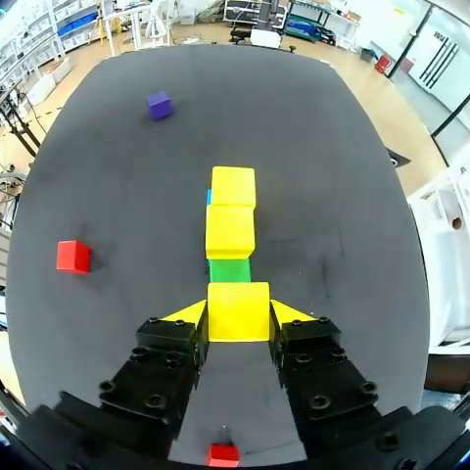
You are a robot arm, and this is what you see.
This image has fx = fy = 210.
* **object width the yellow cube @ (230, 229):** 3 cm
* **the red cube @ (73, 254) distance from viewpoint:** 16 cm
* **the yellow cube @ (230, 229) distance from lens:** 13 cm
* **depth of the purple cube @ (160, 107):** 25 cm
